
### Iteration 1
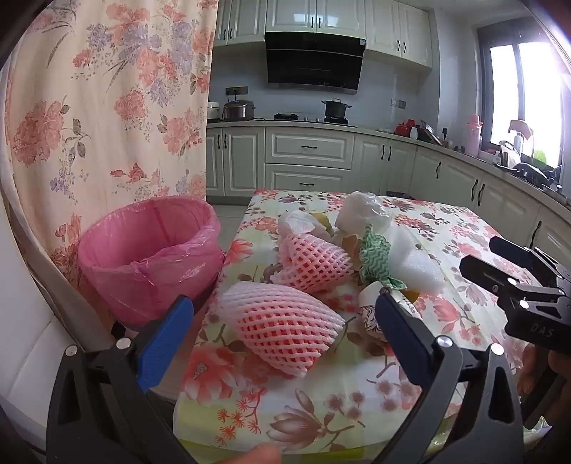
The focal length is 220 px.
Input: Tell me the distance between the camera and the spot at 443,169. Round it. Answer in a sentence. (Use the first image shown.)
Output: The camera is separated from the spot at 443,169 by 121 cm.

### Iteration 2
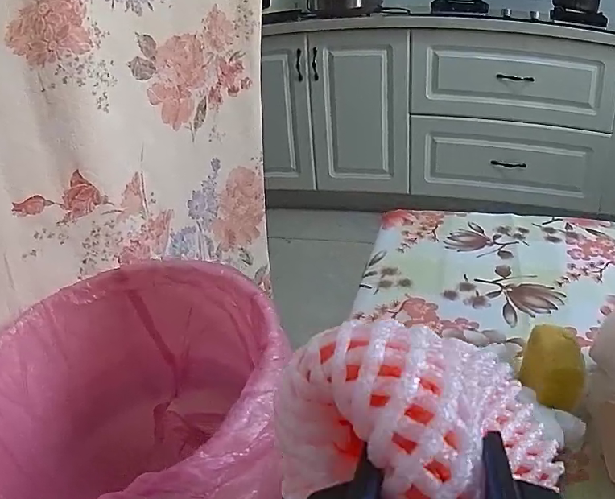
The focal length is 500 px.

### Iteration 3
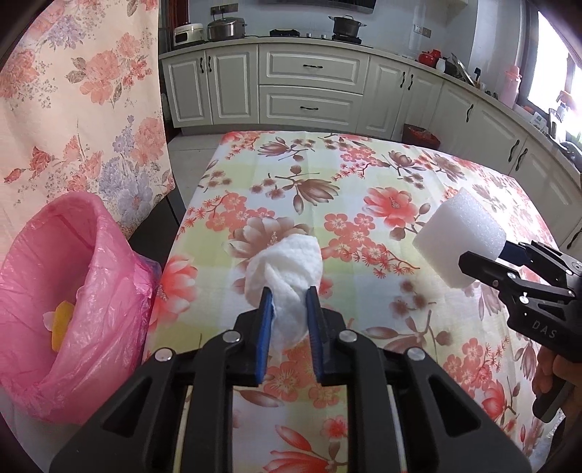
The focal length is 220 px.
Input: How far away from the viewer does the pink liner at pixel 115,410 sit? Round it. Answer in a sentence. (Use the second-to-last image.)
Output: The estimated depth of the pink liner at pixel 115,410 from the camera is 42 cm.
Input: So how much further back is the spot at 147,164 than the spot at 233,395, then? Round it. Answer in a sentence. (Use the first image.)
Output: The additional distance from the camera to the spot at 147,164, beyond the spot at 233,395, is 25 cm.
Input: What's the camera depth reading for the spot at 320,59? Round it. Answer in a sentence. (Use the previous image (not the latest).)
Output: The spot at 320,59 lies at roughly 178 cm from the camera.
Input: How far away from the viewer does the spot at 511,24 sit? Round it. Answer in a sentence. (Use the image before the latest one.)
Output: From where the picture was taken, the spot at 511,24 is about 145 cm away.
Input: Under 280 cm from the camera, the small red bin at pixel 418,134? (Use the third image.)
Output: Yes
